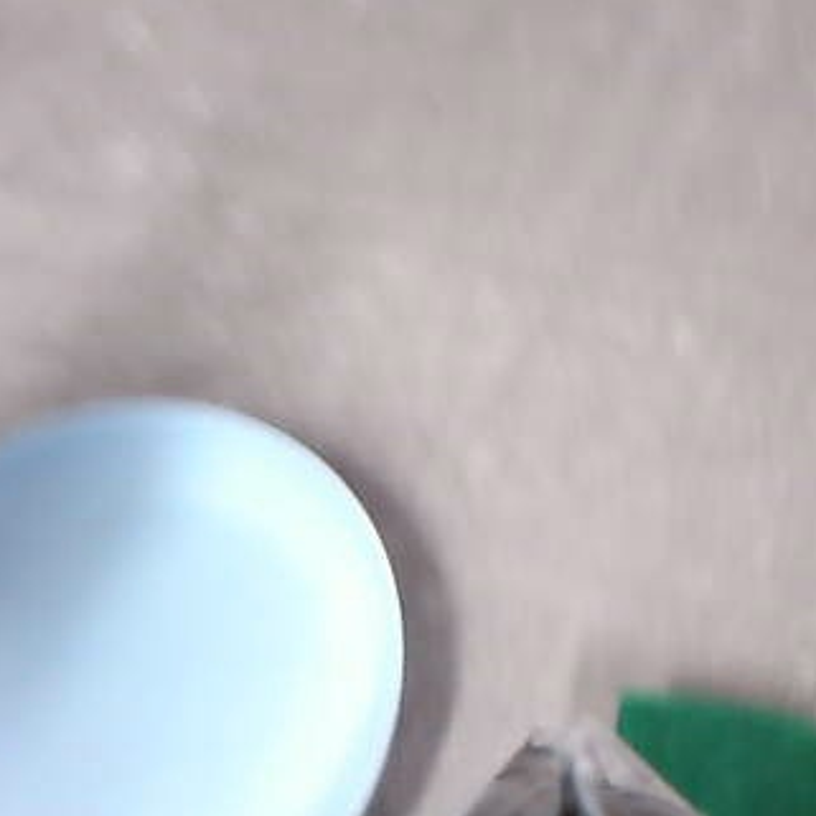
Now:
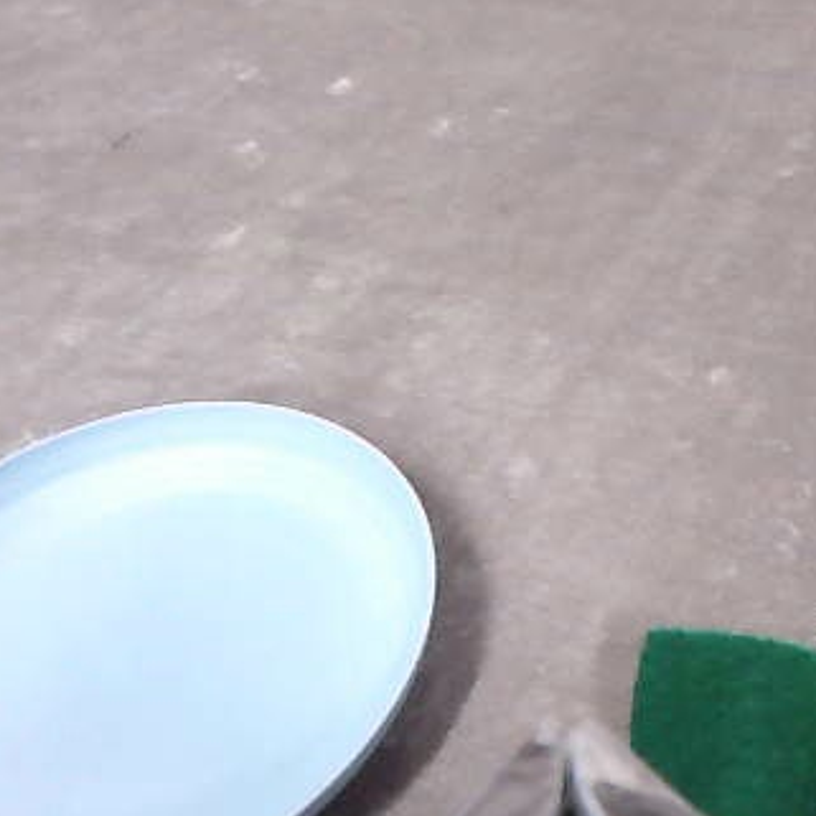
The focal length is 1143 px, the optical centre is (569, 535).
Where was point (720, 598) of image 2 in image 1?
[695, 611]
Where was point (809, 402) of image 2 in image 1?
[780, 365]
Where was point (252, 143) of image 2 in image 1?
[142, 25]
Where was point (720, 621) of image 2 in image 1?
[696, 638]
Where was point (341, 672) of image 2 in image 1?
[313, 718]
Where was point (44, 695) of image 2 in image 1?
[11, 755]
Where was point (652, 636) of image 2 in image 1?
[628, 696]
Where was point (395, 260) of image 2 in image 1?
[318, 186]
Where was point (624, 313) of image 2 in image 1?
[576, 252]
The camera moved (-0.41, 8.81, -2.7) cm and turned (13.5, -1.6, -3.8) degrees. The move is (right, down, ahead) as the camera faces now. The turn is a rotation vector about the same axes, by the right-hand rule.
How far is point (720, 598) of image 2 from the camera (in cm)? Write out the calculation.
Match in image 1: (695, 611)
Lens distortion: small
Without the rotation = (695, 611) rotated by (-13.5, 1.6, 3.8) degrees = (719, 902)
Parallax in y = 902 − 598 = 304 px
Pixels from centre = 902 − 535 = 367 px
Depth = (focal length × move down − pixels from centre × move ahead) ÷ parallax = (1143 × 8.81 − 367 × (-2.7)) ÷ 304 = (10069.83 − (-990.9)) ÷ 304 = 11060.73 ÷ 304 = 36.4 cm
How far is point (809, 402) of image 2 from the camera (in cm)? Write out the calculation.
Match in image 1: (780, 365)
Lens distortion: small
Without the rotation = (780, 365) rotated by (-13.5, 1.6, 3.8) degrees = (814, 651)
Parallax in y = 651 − 402 = 249 px
Pixels from centre = 651 − 535 = 116 px
Depth = (focal length × move down − pixels from centre × move ahead) ÷ parallax = (1143 × 8.81 − 116 × (-2.7)) ÷ 249 = (10069.83 − (-313.2)) ÷ 249 = 10383.03 ÷ 249 = 41.7 cm
